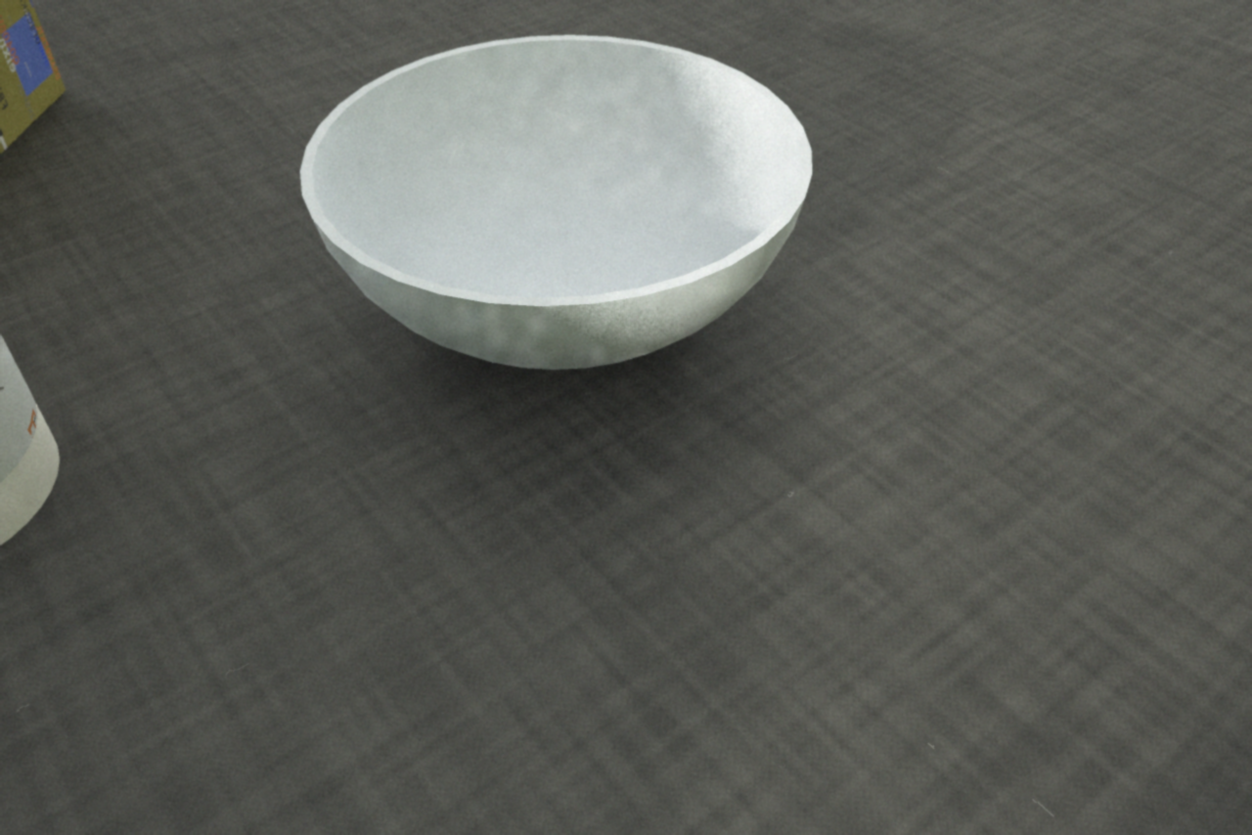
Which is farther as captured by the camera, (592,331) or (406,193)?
(406,193)

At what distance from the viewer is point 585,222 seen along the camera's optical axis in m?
0.347

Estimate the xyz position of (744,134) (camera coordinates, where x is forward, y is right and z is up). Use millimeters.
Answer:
(327, 35, 84)

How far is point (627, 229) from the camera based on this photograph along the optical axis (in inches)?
13.55

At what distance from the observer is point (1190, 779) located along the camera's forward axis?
0.711ft

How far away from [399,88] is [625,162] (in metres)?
0.073

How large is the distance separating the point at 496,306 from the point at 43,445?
0.392ft

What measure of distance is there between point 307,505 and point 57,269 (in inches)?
5.37

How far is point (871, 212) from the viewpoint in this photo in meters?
0.359

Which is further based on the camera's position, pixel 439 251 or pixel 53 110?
pixel 53 110

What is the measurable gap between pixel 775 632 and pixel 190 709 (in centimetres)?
12.4

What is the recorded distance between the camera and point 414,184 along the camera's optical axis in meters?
0.335

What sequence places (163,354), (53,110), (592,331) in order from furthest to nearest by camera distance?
(53,110), (163,354), (592,331)

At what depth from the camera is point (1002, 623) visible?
9.58 inches

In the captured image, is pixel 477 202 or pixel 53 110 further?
pixel 53 110

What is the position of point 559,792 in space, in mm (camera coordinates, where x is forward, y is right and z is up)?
(215, -13, -73)

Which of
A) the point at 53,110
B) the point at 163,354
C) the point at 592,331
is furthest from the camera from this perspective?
the point at 53,110

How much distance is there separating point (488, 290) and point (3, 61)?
0.670 ft

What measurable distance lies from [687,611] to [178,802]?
110 millimetres

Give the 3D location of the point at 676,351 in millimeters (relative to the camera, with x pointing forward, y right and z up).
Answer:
(309, 14, 19)

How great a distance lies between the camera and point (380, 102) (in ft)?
1.064

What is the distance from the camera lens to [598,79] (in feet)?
1.143

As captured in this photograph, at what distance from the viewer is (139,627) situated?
24.3 centimetres
